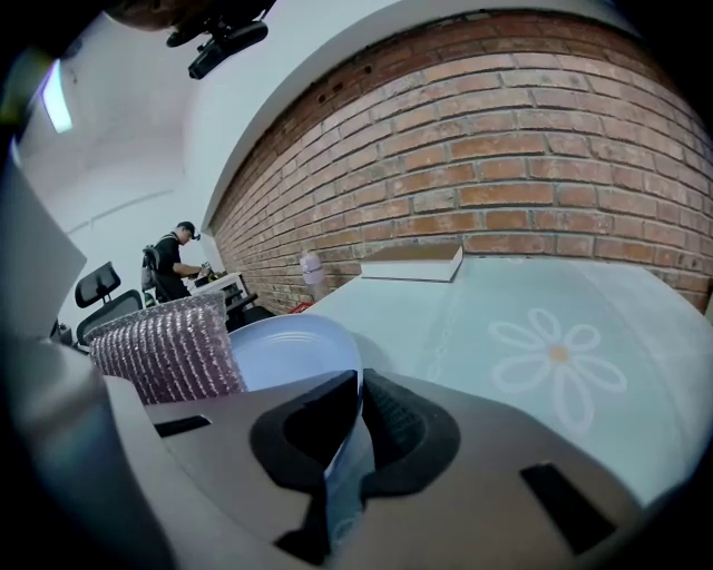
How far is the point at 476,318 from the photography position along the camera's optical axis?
19.0cm

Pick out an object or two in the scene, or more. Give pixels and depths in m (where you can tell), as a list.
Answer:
- flat box [412,264]: 0.331 m
- printed daisy [554,360]
- brick wall [524,157]

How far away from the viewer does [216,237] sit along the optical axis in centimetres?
162.9

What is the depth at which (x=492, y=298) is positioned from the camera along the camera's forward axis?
0.705 ft

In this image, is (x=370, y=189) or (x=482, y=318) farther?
(x=370, y=189)

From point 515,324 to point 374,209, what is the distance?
1.510 ft

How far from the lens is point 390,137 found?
1.239 ft

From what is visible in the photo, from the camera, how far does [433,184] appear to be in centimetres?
37.6

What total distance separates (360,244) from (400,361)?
466 mm

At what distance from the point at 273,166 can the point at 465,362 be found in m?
0.987

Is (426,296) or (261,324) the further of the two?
(426,296)

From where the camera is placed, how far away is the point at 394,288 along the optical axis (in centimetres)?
32.6

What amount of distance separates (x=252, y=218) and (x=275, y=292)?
532 millimetres

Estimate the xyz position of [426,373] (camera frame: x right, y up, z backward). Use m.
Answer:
(0.062, -0.087, -0.142)

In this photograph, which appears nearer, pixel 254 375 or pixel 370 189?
pixel 254 375

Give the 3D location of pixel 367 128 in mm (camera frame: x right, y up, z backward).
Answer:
(18, 461, -396)

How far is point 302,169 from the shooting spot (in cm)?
58.4

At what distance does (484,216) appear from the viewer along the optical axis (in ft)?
1.118
